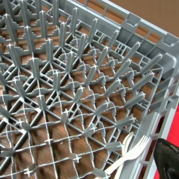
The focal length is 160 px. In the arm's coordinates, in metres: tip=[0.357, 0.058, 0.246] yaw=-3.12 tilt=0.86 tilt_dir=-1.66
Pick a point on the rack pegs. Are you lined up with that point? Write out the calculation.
Rack pegs: pixel (76, 158)
Going straight down, the gripper lands at: (60, 153)
Offset right in the picture ≈ 0.030 m
Offset up in the picture ≈ -0.008 m
Picture right, in the arm's axes = (cos(yaw), sin(yaw)) = (cos(-3.12), sin(-3.12)) = (-1.000, -0.022)
Picture up, in the arm's axes = (-sin(yaw), cos(yaw)) = (0.022, -1.000)
Move = offset right · picture right + offset up · picture up = 0.030 · (-1.000, -0.022) + (-0.008) · (0.022, -1.000) = (-0.030, 0.007) m
New position = tip + move = (0.357, 0.058) + (-0.030, 0.007) = (0.327, 0.065) m
Distance to move = √((-0.030)² + 0.007²) = 0.031 m
Lined up (within 0.02 m)? 0.031 ≥ 0.02, so no
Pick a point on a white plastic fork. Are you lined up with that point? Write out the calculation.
White plastic fork: pixel (133, 148)
Going straight down, the gripper lands at: (60, 153)
Offset right in the picture ≈ 0.135 m
Offset up in the picture ≈ 0.010 m
Picture right, in the arm's axes = (cos(yaw), sin(yaw)) = (cos(-3.12), sin(-3.12)) = (-1.000, -0.022)
Picture up, in the arm's axes = (-sin(yaw), cos(yaw)) = (0.022, -1.000)
Move = offset right · picture right + offset up · picture up = 0.135 · (-1.000, -0.022) + 0.010 · (0.022, -1.000) = (-0.135, -0.013) m
New position = tip + move = (0.357, 0.058) + (-0.135, -0.013) = (0.222, 0.045) m
Distance to move = √((-0.135)² + (-0.013)²) = 0.136 m
Lined up (within 0.02 m)? 0.136 ≥ 0.02, so no
